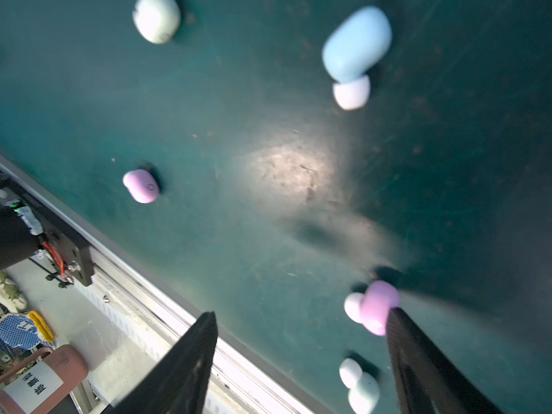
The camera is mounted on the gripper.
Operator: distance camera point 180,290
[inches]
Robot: 8.1 inches
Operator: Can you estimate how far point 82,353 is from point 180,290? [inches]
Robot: 17.4 inches
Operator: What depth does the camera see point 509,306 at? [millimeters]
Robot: 83 millimeters
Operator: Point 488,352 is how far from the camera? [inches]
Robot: 3.7 inches
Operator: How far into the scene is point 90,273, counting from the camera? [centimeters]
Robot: 28.9 centimeters
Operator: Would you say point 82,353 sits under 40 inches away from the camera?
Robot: yes
